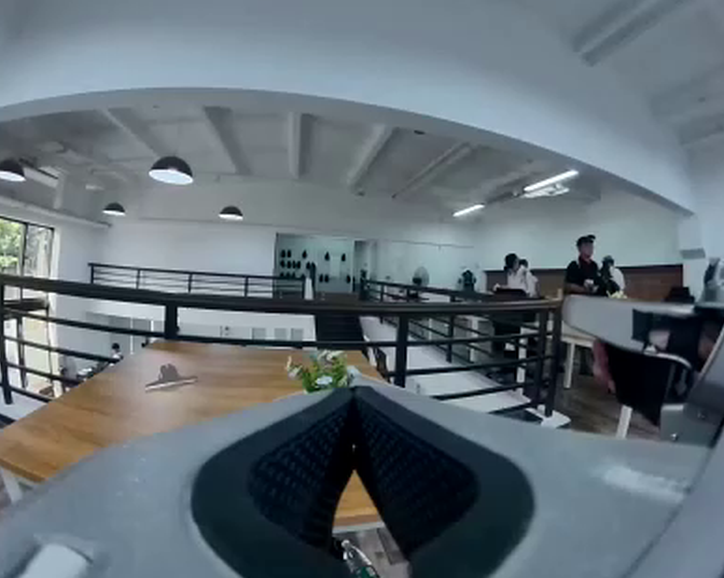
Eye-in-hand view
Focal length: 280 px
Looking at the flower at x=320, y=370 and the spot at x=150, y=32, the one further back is the spot at x=150, y=32.
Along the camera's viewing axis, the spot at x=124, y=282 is 6.17m out.
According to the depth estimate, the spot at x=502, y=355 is 2.93m from the camera.
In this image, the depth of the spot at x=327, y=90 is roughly 1.43m.
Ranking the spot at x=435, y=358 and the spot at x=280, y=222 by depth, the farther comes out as the spot at x=280, y=222.
